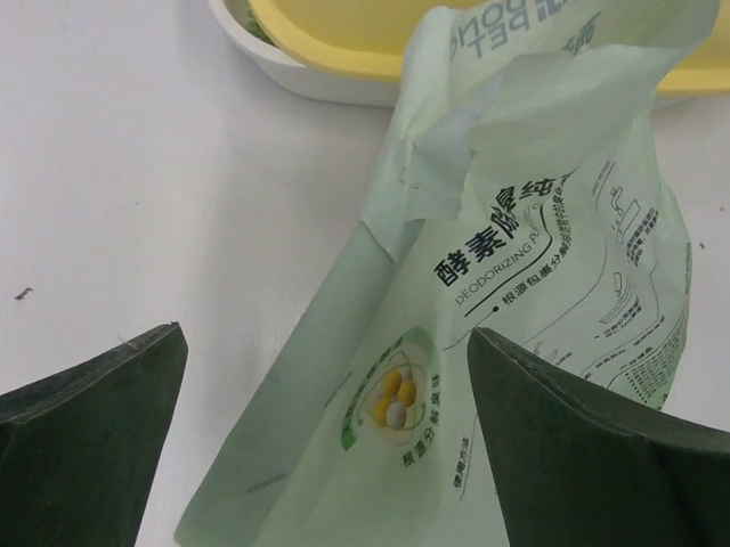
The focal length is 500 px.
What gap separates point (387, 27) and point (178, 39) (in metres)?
0.180

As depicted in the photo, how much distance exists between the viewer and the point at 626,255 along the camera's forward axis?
22.8 cm

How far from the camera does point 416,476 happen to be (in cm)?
16.5

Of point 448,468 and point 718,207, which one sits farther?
point 718,207

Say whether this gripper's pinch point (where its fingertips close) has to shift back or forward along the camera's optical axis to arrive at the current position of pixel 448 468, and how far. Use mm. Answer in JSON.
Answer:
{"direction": "forward", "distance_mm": 26}

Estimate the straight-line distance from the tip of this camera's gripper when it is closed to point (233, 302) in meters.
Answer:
0.190

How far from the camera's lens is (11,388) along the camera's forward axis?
0.992ft

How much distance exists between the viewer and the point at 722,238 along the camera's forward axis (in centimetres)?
35.9

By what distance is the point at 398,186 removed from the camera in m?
0.122

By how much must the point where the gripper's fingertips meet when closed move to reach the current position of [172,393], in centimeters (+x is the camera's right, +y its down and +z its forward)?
(-4.3, 1.6, -1.1)

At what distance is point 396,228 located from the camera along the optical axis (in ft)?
0.407

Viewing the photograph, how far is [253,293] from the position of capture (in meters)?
0.325

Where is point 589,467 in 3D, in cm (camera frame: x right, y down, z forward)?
(3.4, 3.0, 7.7)

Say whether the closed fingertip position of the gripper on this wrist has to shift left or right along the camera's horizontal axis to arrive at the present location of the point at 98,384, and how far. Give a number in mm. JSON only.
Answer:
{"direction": "left", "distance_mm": 41}

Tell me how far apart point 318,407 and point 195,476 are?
0.216 meters

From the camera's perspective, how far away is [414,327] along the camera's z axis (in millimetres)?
165

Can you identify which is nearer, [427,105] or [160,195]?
[427,105]

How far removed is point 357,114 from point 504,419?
0.914 ft

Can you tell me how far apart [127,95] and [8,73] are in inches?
3.32

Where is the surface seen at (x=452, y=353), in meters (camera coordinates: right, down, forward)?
(0.032, 0.029, 0.182)

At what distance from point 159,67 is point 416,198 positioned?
30.0 centimetres

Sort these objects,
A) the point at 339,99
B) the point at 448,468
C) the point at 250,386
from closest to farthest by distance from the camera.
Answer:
the point at 448,468, the point at 250,386, the point at 339,99

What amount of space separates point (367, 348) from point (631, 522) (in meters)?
0.082

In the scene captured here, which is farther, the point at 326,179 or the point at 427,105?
the point at 326,179

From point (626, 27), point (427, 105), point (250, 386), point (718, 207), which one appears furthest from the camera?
point (718, 207)

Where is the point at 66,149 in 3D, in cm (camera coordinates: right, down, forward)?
(-20.5, -8.5, 32.9)

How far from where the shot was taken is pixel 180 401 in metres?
0.310
